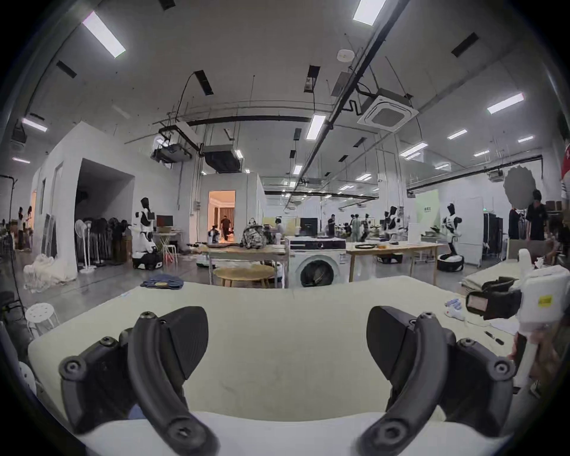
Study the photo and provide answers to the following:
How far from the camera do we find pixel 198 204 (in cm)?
608.4

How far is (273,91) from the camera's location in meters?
4.322

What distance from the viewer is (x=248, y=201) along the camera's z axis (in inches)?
253.79

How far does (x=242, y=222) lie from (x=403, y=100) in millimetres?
6254

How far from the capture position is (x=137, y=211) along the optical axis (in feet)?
11.903

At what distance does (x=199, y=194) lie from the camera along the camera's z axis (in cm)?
613.3

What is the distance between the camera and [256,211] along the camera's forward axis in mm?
6564

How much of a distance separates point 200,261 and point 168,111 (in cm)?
586.5

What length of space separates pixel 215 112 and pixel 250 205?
13.076 feet

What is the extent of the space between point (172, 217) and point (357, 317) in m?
6.133

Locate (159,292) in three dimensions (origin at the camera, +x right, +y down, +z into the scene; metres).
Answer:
(-0.734, 0.372, 0.765)

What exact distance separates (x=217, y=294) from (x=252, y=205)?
5.763 m

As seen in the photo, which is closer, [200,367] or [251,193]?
[200,367]

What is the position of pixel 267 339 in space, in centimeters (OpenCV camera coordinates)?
(-6.6, 40.8, 53.6)

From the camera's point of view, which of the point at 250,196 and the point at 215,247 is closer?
the point at 215,247

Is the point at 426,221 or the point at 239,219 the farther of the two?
the point at 239,219

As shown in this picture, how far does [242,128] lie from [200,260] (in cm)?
596.8

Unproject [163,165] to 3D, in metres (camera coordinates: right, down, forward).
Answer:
(-4.288, -2.208, 4.668)

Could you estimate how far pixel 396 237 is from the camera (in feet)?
12.627

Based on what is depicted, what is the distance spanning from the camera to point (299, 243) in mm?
1619

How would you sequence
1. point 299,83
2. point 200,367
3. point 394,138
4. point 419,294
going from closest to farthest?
point 200,367
point 419,294
point 299,83
point 394,138

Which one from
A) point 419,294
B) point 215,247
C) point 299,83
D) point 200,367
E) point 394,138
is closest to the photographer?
point 200,367

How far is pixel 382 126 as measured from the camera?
9.729 feet
